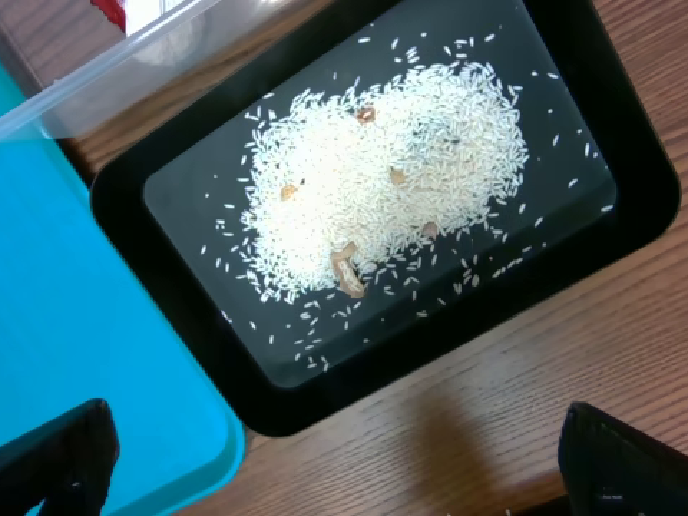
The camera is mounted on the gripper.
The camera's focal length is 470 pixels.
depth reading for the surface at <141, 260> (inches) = 10.7
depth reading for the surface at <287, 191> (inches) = 11.2
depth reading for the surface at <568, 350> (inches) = 12.0
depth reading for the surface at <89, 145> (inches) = 11.2
